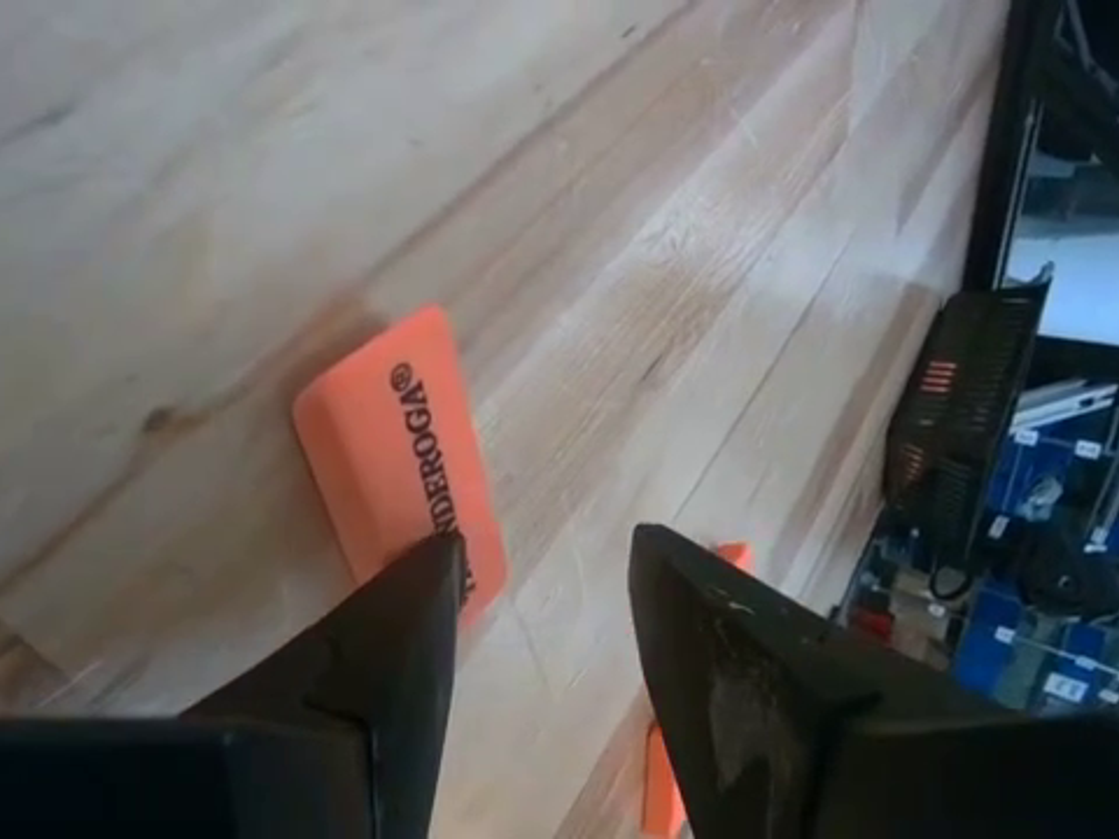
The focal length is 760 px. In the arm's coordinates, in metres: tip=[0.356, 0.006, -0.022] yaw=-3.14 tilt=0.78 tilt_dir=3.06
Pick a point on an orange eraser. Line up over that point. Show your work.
Orange eraser: at (374, 420)
Where the gripper would land: (489, 527)
Error right in the image ≈ -0.022 m
Error up in the image ≈ 0.024 m
Image right, in the arm's axes = (cos(yaw), sin(yaw)) = (cos(-3.14), sin(-3.14)) = (-1.000, -0.002)
Image up, in the arm's axes = (-sin(yaw), cos(yaw)) = (0.002, -1.000)
Move = error right * image right + error up * image up = -0.022 * (-1.000, -0.002) + 0.024 * (0.002, -1.000) = (0.022, -0.024) m
Target = tip + move = (0.356, 0.006) + (0.022, -0.024) = (0.378, -0.018) m
Distance to move = sqrt(0.022^2 + (-0.024)^2) = 0.033 m
Lined up to begin with (within 0.02 m)? 0.033 >= 0.02, so no
